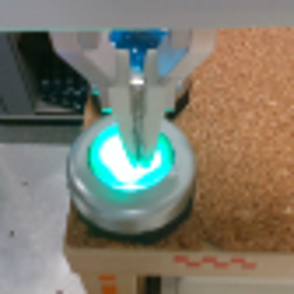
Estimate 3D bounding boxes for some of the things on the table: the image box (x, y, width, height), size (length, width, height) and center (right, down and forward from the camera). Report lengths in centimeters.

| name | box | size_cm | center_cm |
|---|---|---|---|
| round silver push light | [66, 116, 130, 122] | [6.4, 5.5, 4.1] | [-0.7, 1.9, 19.7] |

